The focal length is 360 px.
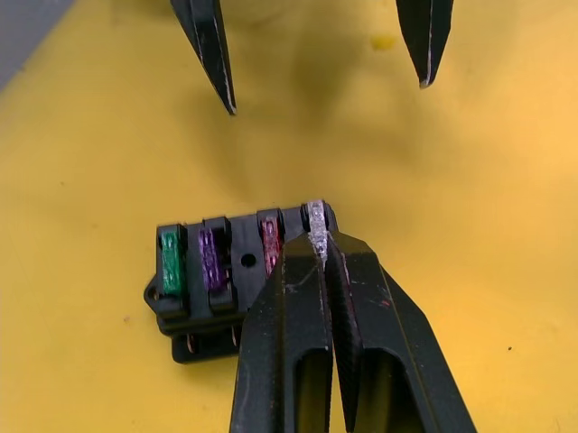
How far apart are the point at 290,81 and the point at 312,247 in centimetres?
12.7

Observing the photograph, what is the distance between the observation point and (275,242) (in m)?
0.131

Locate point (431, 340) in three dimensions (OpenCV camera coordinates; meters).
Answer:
(0.025, 0.023, 0.063)

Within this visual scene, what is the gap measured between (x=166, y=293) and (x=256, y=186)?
0.210 ft

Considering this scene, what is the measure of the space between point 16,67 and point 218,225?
183 millimetres

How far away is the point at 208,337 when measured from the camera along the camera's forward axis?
0.449ft

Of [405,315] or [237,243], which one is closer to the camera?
[405,315]

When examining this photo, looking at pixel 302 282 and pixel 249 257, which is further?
pixel 249 257

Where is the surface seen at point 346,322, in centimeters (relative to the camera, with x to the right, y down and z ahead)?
(1.1, 2.0, 6.6)

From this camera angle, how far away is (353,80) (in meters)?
0.183

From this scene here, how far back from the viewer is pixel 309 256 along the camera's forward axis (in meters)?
0.078

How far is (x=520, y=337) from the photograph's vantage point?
0.430ft

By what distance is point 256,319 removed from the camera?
0.066 m

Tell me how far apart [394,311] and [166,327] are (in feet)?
0.301

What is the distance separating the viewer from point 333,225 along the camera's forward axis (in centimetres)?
12.8

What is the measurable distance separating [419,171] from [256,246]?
82mm

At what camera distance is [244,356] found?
60mm

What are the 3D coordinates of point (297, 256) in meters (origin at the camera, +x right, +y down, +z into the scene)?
(0.002, 0.009, 0.078)

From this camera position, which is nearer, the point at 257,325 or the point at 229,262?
the point at 257,325

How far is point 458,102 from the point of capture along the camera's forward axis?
0.174 metres
